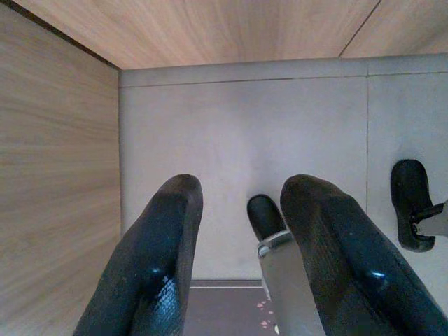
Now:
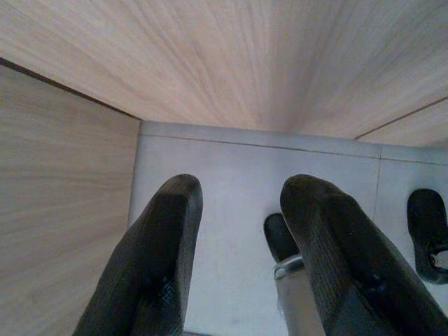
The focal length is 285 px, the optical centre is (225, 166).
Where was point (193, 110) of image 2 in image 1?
[170, 32]
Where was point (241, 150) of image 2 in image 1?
[226, 87]
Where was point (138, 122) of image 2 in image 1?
[116, 72]
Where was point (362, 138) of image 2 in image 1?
[346, 51]
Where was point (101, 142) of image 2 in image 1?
[79, 86]
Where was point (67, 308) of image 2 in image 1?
[68, 257]
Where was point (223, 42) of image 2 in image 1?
out of view
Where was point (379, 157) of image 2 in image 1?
[367, 75]
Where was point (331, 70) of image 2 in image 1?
out of view
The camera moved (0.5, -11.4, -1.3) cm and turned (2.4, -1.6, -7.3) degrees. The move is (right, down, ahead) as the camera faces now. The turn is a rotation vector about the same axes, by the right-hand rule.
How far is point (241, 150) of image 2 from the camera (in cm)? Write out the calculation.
Same point in image 1: (226, 87)
Lens distortion: small
Without the rotation = (226, 87) rotated by (-2.4, 1.6, 7.3) degrees = (243, 101)
Disparity in y = 101 - 150 = -49 px
Pixels from centre = 101 - 166 = -65 px
Depth = (focal length * move down - pixels from centre * move ahead) / disparity = (285 * (-11.4) - (-65) * (-1.3)) / (-49) = (-3249 - 84.5) / (-49) = -3333.5 / (-49) = 68.0 cm
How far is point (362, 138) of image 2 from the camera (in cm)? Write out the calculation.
Same point in image 1: (346, 51)
Lens distortion: small
Without the rotation = (346, 51) rotated by (-2.4, 1.6, 7.3) degrees = (367, 80)
Disparity in y = 80 - 138 = -58 px
Pixels from centre = 80 - 166 = -86 px
Depth = (focal length * move down - pixels from centre * move ahead) / disparity = (285 * (-11.4) - (-86) * (-1.3)) / (-58) = (-3249 - 111.8) / (-58) = -3360.8 / (-58) = 57.9 cm
